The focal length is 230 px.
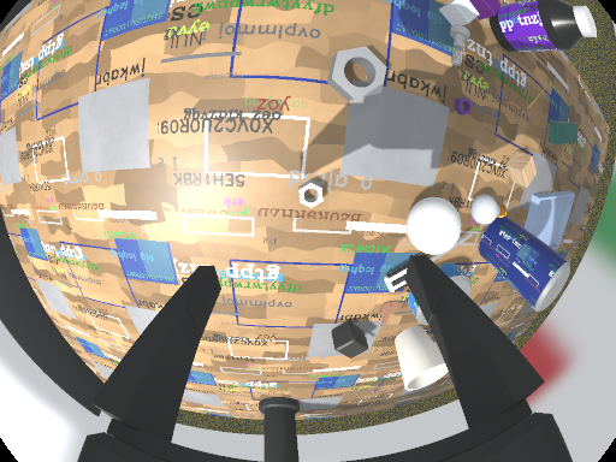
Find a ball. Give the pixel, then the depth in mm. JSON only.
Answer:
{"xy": [433, 225], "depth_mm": 171}

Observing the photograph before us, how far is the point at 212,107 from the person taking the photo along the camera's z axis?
0.510 feet

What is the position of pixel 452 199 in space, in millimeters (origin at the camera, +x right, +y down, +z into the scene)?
(156, -34, 213)

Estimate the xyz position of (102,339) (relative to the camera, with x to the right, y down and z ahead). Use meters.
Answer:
(-0.397, 0.210, 0.284)

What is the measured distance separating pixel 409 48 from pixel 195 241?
0.881 ft

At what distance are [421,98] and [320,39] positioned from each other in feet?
0.33

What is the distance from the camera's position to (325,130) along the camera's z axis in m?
0.17

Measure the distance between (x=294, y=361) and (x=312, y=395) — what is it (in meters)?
0.16

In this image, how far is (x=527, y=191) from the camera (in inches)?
8.60

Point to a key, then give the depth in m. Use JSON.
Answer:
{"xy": [388, 311], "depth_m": 0.277}

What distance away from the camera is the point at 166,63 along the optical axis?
0.426 feet

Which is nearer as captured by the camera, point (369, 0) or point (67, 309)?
point (369, 0)

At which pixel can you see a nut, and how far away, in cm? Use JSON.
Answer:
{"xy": [311, 200], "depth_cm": 19.7}

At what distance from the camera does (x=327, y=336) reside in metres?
0.29

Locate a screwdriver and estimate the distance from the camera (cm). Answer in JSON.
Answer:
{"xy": [398, 274], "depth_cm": 23.3}

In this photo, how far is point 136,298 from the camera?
0.784 feet

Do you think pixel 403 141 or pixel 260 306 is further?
pixel 260 306

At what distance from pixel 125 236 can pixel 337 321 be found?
275 millimetres

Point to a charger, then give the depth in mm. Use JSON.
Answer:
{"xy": [349, 339], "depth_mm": 254}

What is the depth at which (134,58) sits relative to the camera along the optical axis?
12.0cm

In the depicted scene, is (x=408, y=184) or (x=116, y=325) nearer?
(x=408, y=184)

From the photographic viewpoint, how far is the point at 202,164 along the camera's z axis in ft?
0.58

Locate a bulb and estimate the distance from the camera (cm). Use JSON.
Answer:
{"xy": [486, 209], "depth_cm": 19.0}
